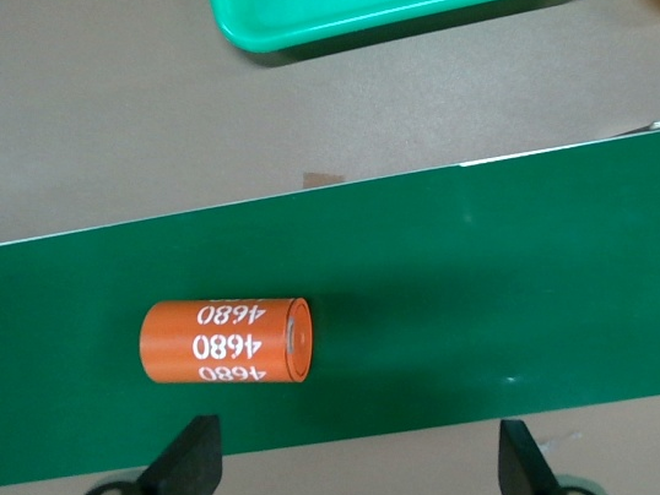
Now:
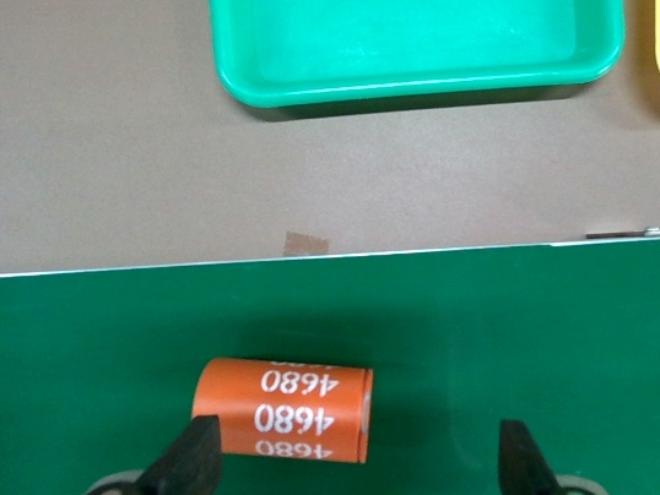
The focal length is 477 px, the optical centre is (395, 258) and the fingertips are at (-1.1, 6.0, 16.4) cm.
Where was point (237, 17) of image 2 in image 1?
out of view
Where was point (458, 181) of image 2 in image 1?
[462, 103]
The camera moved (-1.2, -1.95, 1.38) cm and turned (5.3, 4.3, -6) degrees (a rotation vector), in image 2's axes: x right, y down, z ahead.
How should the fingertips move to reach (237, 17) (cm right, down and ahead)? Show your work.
Same point in image 1: out of view, so can't triangulate
Depth ≈ 29.4 cm
Right of the camera ≈ -9.9 cm
Down from the camera ≈ -15.0 cm
Offset = (right, down, depth) - fingertips = (-9.9, -15.0, 29.4) - (-1.1, 6.0, 16.4) = (-8.8, -21.0, 13.0) cm
Between the fingers? no
